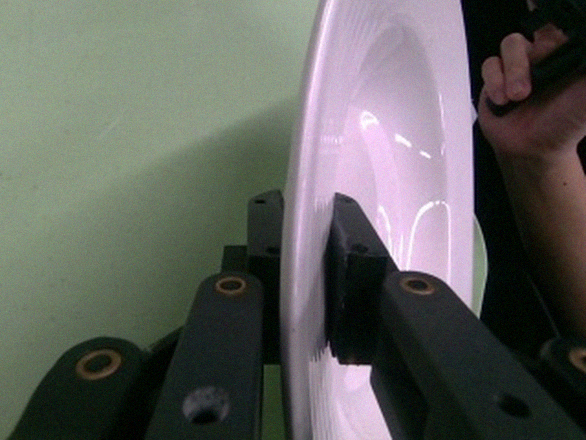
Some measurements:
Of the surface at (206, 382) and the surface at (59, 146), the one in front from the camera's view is the surface at (206, 382).
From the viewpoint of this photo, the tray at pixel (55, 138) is 10.2 centimetres away.
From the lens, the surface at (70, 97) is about 10.8 centimetres away.
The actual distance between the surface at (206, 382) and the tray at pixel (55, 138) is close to 8.5 centimetres.
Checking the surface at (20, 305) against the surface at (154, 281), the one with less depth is the surface at (20, 305).
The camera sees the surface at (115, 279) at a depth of 10.6 centimetres.
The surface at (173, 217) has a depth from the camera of 12.6 centimetres.
